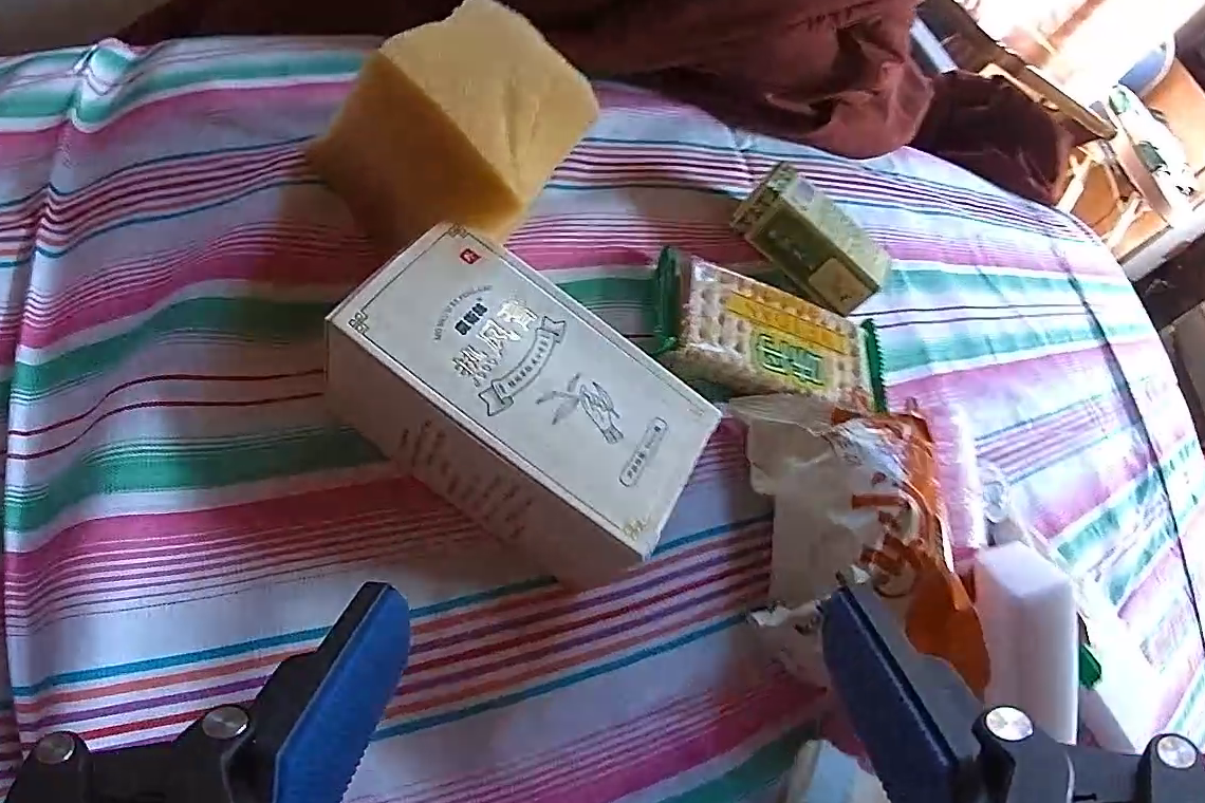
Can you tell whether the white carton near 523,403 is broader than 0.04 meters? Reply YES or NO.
YES
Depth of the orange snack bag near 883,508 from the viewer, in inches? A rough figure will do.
I'd estimate 7 inches.
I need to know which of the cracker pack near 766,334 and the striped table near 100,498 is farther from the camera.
The cracker pack sits farther back.
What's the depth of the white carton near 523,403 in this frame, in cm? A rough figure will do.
That's 16 centimeters.
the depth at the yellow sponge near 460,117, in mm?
157 millimeters from the camera.
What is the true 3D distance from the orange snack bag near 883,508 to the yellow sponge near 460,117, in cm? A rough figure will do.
Roughly 16 centimeters.
